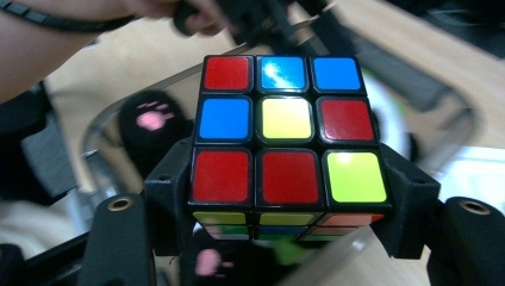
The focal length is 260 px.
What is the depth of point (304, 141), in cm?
7.5
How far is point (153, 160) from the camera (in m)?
0.17
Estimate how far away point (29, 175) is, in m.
0.42
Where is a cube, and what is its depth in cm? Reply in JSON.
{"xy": [286, 125], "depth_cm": 7.8}
